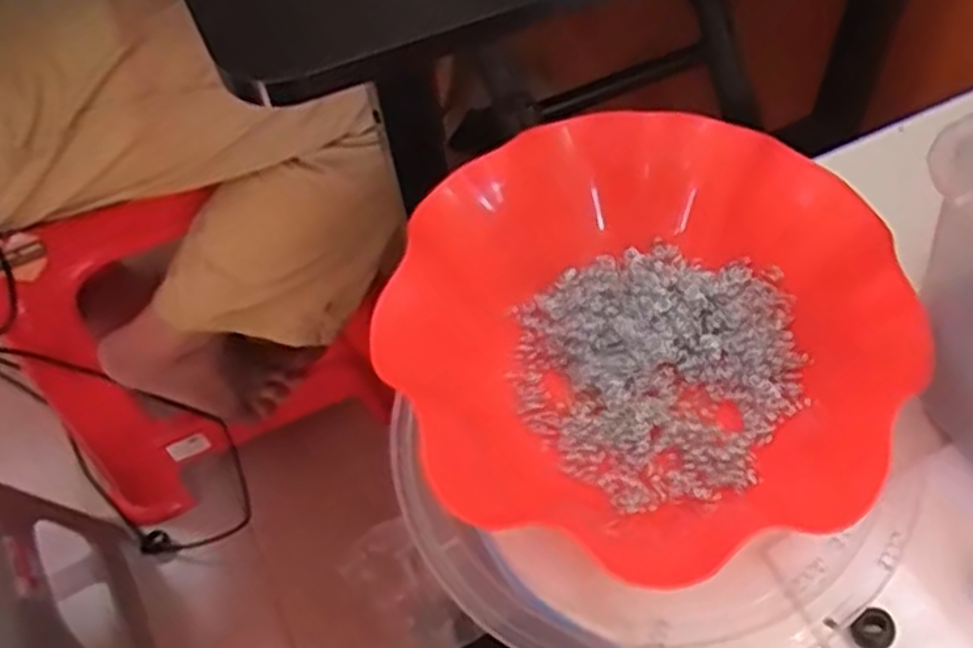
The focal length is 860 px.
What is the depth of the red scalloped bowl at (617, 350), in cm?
39.4
